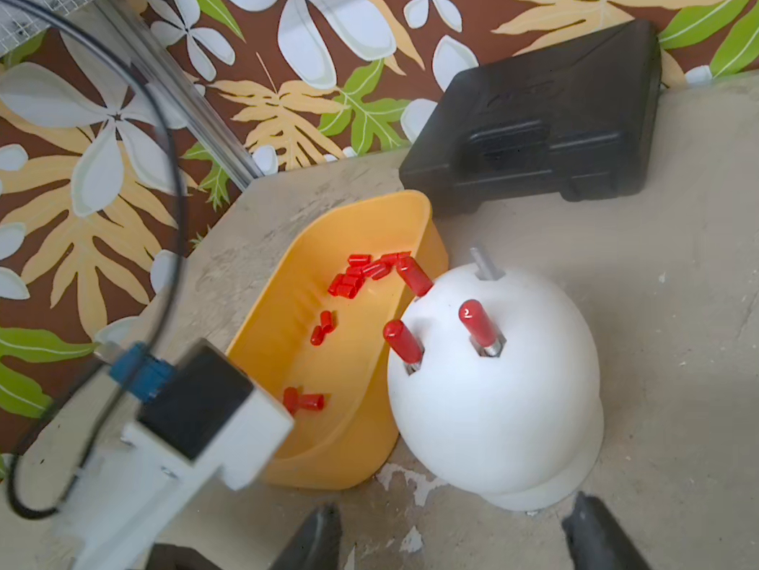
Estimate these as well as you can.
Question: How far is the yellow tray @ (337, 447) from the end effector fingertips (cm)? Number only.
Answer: 22.0

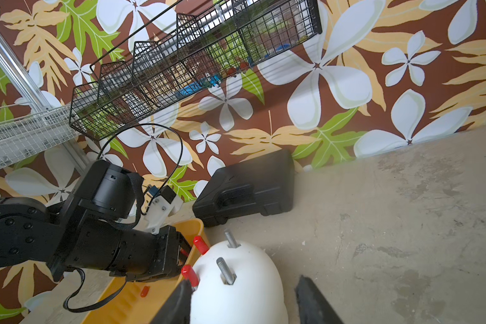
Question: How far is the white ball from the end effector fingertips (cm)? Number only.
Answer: 13.5

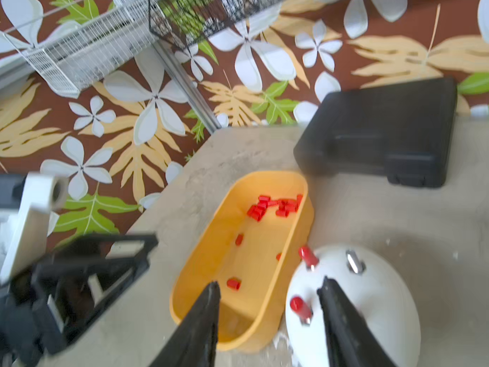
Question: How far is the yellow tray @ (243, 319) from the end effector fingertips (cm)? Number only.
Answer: 28.6

